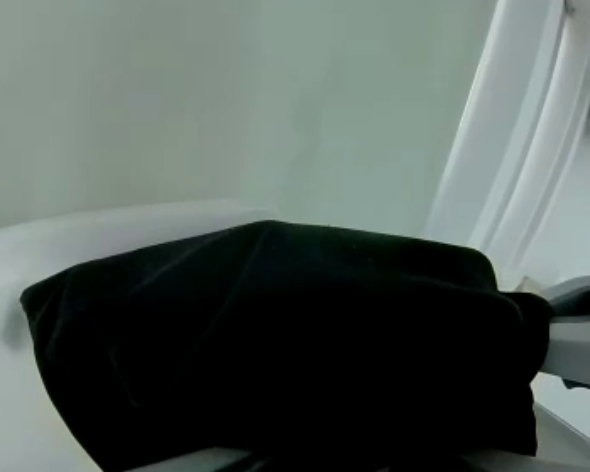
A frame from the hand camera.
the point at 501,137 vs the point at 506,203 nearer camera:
the point at 501,137
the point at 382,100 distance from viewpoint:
23 inches
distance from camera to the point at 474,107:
32 inches
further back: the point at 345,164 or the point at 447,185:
the point at 447,185
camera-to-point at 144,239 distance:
10 inches
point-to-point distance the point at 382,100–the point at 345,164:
7 inches
